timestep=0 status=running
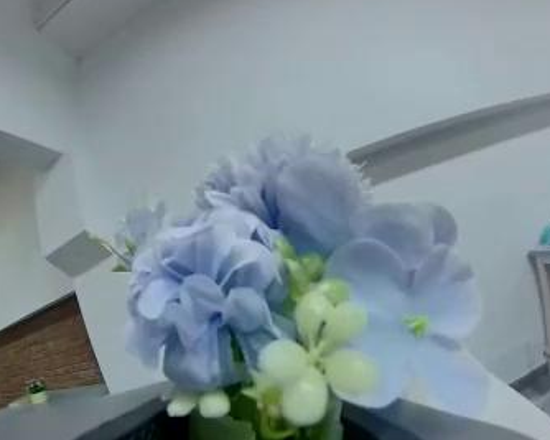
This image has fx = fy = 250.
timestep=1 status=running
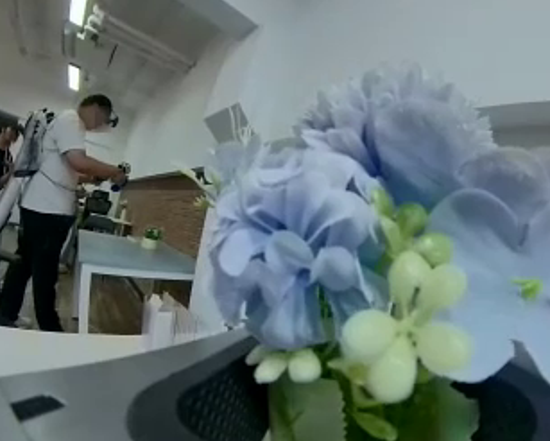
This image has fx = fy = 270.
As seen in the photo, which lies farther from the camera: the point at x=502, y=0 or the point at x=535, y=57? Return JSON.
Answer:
{"answer": "point at x=502, y=0"}
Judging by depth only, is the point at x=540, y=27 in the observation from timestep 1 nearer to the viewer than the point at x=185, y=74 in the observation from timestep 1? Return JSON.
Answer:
{"answer": true}
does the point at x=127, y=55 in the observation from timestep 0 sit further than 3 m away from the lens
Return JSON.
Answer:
{"answer": false}
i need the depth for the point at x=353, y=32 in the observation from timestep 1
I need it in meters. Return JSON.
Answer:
{"answer_m": 0.97}
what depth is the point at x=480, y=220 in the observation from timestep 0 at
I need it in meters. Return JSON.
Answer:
{"answer_m": 1.04}
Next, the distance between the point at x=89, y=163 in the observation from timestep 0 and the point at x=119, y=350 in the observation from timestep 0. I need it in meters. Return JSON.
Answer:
{"answer_m": 1.08}
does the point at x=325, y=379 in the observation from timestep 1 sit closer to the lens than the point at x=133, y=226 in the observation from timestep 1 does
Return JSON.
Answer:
{"answer": true}
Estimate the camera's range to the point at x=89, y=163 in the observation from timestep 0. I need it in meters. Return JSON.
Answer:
{"answer_m": 1.23}
